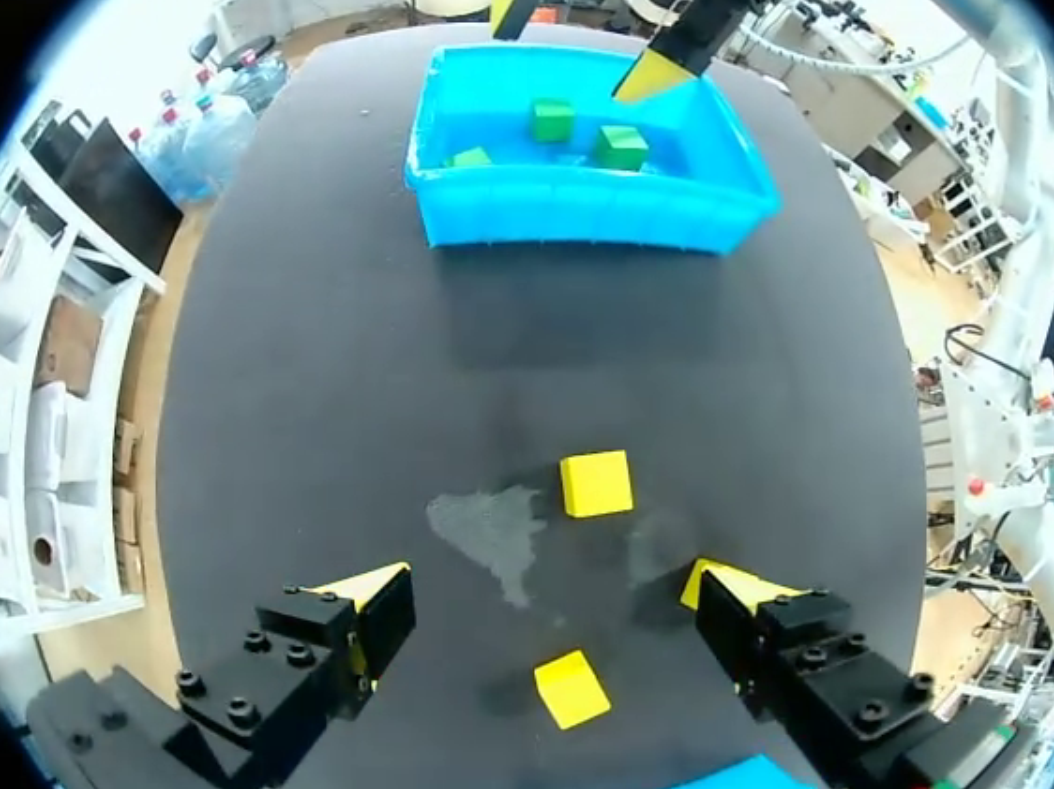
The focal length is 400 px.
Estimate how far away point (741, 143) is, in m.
0.204
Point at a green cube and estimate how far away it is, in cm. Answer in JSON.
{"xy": [621, 148], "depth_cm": 22.8}
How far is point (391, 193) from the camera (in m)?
0.237
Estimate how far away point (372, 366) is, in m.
0.215
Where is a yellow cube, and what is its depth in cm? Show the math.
Position in the image: (597, 486)
Edge pixels: (592, 453), (600, 514)
Apparent span = √((600 − 592)² + (514 − 453)²) = 62 px
Real span ≈ 3.1 cm
Distance = focal length × real span / apparent span = 400 × 3.1 / 62 = 20.0 cm
